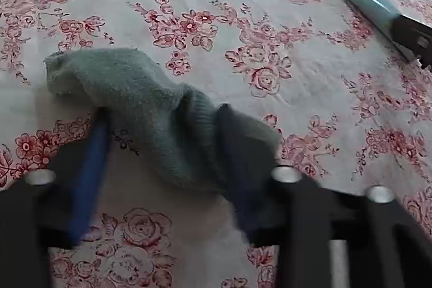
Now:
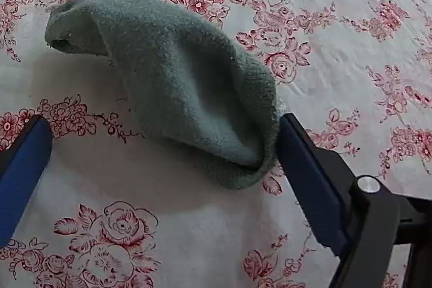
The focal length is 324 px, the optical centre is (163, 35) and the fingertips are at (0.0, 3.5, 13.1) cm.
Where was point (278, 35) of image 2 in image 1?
[262, 51]
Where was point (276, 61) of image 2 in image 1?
[262, 75]
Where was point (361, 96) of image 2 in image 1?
[337, 103]
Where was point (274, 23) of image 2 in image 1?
[258, 40]
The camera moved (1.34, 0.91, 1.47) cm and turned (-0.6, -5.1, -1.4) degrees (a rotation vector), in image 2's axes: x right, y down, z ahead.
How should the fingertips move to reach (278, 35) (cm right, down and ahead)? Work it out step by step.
Match in image 1: (262, 51)
Lens distortion: small
Without the rotation = (262, 51) rotated by (0.6, 5.1, 1.4) degrees = (294, 51)
Shift in x = 294 − 278 = 16 px
Pixels from centre = 294 − 163 = 131 px
Depth = (focal length × move right − pixels from centre × move ahead) ÷ shift = (324 × 1.34 − 131 × 1.47) ÷ 16 = (434.16 − 192.57) ÷ 16 = 241.59 ÷ 16 = 15.1 cm
Right of the camera ≈ 5.6 cm
Down from the camera ≈ 0.0 cm
Offset = (right, down, depth) − fingertips = (5.6, 0.0, 15.1) − (0.0, 3.5, 13.1) = (5.6, -3.5, 2.0) cm
Between the fingers? no
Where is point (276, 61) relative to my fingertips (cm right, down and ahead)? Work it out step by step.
Match in image 1: (262, 75)
Lens distortion: small
Without the rotation = (262, 75) rotated by (0.6, 5.1, 1.4) degrees = (293, 76)
Shift in x = 293 − 276 = 17 px
Pixels from centre = 293 − 163 = 130 px
Depth = (focal length × move right − pixels from centre × move ahead) ÷ shift = (324 × 1.34 − 130 × 1.47) ÷ 17 = (434.16 − 191.1) ÷ 17 = 243.06 ÷ 17 = 14.3 cm
Right of the camera ≈ 5.2 cm
Down from the camera ≈ 1.2 cm
Offset = (right, down, depth) − fingertips = (5.2, 1.2, 14.3) − (0.0, 3.5, 13.1) = (5.2, -2.3, 1.2) cm
Between the fingers? no
